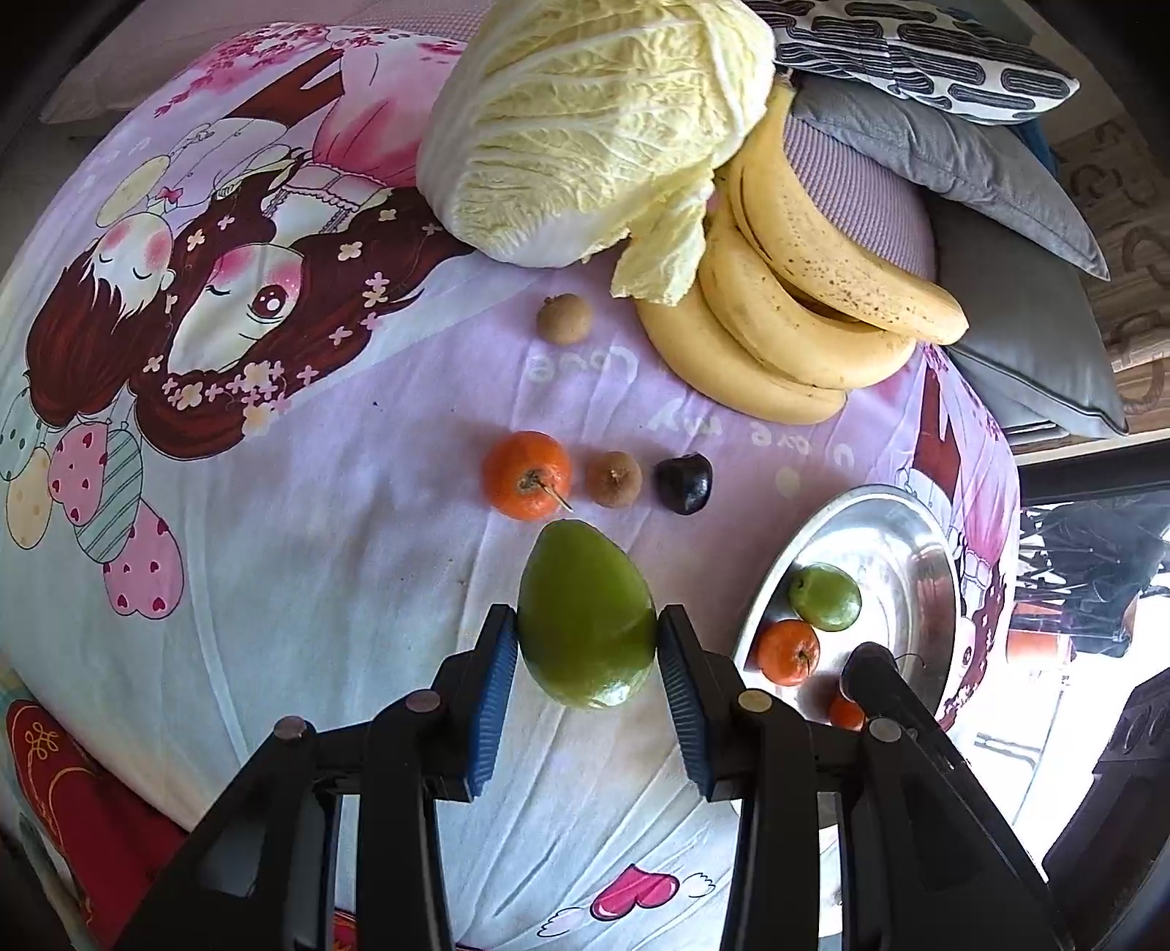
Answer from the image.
### If you stood beside the camera facing the same way as the lens, which side is the steel bowl @ (x=923, y=527) on, right or left?
right

### In a camera frame with z pointing forward, is the z-offset from the tangerine @ (x=527, y=474) to the green mango positive or negative?
negative

### Trimming one side off the image so that the part of the printed cloth @ (x=293, y=557) is cut out, which side goes, the left or right?
left

### Moving your eyes upward from the bottom of the picture, which do you hit first: the green mango or the napa cabbage?
the green mango

